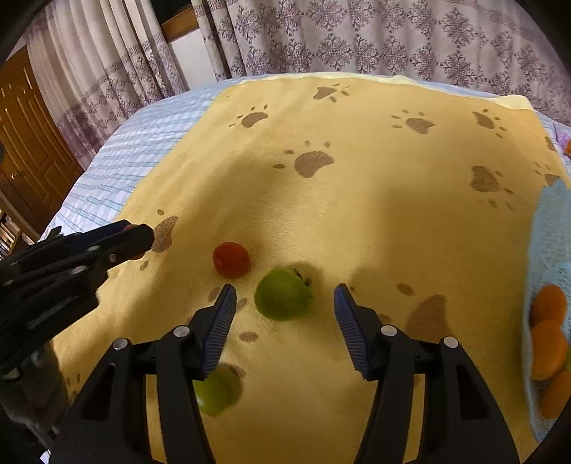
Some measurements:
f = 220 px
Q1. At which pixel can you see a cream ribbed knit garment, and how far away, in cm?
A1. I don't see the cream ribbed knit garment anywhere in the frame.

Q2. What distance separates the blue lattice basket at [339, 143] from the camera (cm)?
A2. I can't spot any blue lattice basket.

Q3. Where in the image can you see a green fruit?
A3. [283, 299]

